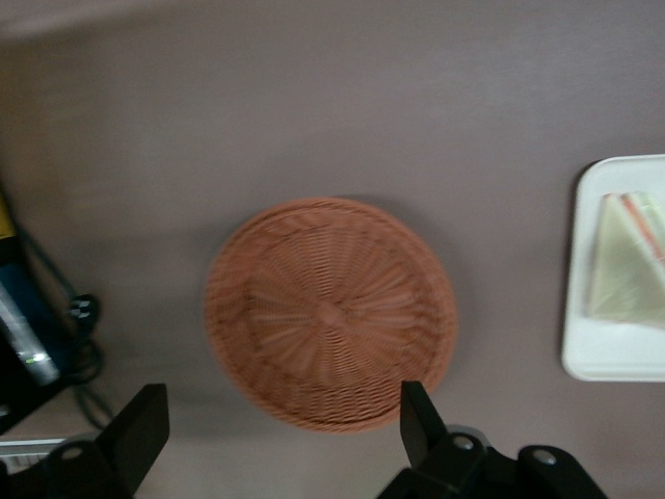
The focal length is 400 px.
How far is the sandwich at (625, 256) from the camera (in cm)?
47.4
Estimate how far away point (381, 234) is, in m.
0.453
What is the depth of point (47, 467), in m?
0.097
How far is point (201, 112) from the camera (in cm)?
47.8
